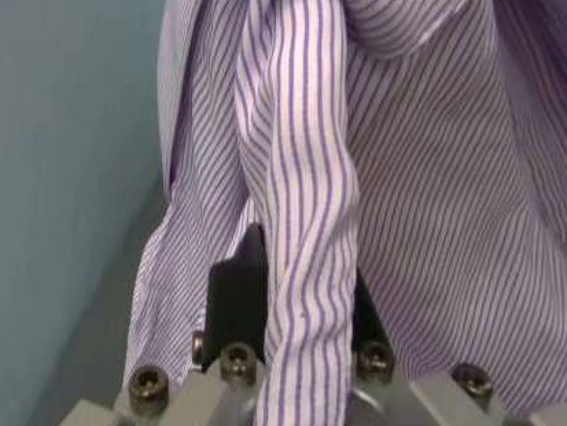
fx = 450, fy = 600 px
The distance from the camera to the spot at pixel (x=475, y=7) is 5.7 inches.
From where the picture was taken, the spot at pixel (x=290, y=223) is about 4.1 inches away.
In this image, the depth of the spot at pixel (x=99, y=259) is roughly 24.9 inches.
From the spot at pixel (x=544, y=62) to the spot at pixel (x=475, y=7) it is 1.8 inches.
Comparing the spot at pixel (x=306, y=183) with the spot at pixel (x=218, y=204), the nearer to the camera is the spot at pixel (x=306, y=183).
